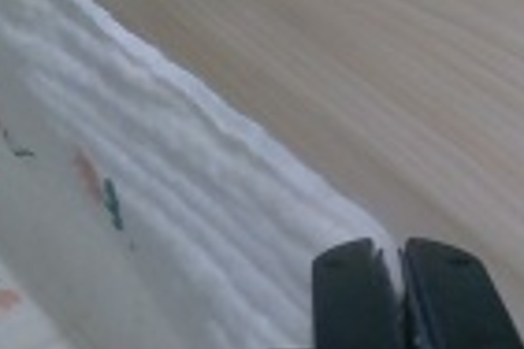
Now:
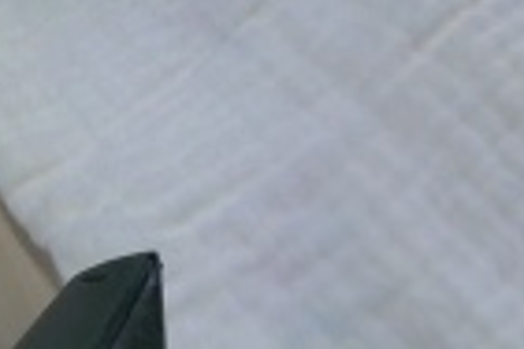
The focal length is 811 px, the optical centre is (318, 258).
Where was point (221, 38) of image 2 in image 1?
out of view
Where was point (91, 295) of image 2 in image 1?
on the gripper
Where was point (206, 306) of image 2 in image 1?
out of view
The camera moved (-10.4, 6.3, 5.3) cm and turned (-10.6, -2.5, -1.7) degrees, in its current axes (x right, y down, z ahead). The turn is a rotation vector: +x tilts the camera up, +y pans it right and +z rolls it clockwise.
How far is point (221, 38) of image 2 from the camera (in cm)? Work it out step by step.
Same point in image 1: out of view, so can't triangulate
Depth by eye ≈ 21.5 cm
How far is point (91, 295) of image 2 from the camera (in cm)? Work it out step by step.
Same point in image 1: it moves with the camera, so can't triangulate
Depth by eye ≈ 9.2 cm
